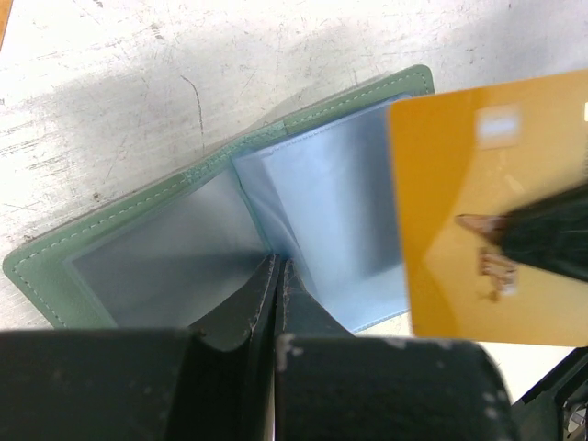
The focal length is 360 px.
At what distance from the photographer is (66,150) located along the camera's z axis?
4.36 inches

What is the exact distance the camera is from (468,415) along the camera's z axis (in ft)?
0.094

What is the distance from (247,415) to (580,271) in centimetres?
8.9

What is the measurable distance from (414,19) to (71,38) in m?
0.135

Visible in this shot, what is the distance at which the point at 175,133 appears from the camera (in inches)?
4.89

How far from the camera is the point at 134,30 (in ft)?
0.365

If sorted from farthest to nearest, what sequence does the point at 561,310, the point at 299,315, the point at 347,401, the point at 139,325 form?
the point at 139,325, the point at 561,310, the point at 299,315, the point at 347,401

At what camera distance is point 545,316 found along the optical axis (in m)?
0.109

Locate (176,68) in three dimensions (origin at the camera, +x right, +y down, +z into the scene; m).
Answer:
(-0.038, -0.052, 0.119)

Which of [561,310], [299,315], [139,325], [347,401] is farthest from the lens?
[139,325]

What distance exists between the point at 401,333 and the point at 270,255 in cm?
10.5

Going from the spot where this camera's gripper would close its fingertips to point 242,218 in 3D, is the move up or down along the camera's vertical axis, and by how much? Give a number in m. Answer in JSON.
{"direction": "up", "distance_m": 0.020}

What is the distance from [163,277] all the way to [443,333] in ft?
0.326

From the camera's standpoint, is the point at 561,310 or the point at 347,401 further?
the point at 561,310

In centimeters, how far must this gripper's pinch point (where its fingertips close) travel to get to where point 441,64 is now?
12.2

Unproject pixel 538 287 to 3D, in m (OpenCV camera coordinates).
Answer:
(0.072, 0.018, 0.105)

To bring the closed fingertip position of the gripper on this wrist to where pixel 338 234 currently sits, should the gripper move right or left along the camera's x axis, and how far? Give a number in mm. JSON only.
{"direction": "right", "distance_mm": 24}

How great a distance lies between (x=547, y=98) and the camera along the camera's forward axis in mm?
82

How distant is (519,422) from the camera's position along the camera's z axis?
1.018ft

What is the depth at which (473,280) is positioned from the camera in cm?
10.9

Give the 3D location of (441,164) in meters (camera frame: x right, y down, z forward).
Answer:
(0.040, -0.016, 0.095)

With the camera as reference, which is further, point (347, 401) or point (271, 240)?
point (271, 240)

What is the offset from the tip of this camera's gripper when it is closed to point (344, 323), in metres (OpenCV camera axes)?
(0.029, 0.028, 0.013)

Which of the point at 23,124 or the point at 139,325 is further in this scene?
the point at 139,325

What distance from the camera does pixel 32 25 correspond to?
0.100 m

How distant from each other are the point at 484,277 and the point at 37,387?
11.1cm

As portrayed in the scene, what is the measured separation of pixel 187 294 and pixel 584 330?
13.0 cm
